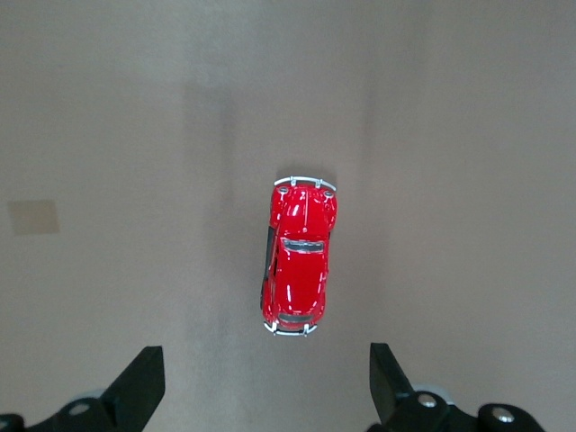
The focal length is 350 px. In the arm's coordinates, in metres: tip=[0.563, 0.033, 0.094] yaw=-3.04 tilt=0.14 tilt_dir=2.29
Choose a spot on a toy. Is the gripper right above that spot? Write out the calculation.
Toy: pixel (302, 204)
Going straight down, the gripper lands at: (266, 282)
Gap right in the image ≈ 0.026 m
Gap up in the image ≈ 0.058 m
Image right, in the arm's axes = (cos(yaw), sin(yaw)) = (cos(-3.04), sin(-3.04)) = (-0.995, -0.101)
Image up, in the arm's axes = (-sin(yaw), cos(yaw)) = (0.101, -0.995)
Move = gap right · image right + gap up · image up = 0.026 · (-0.995, -0.101) + 0.058 · (0.101, -0.995) = (-0.020, -0.060) m
Target = tip + move = (0.563, 0.033) + (-0.020, -0.060) = (0.543, -0.027) m
Length of the move = √((-0.020)² + (-0.060)²) = 0.063 m
Lined up (within 0.02 m)? 0.063 ≥ 0.02, so no
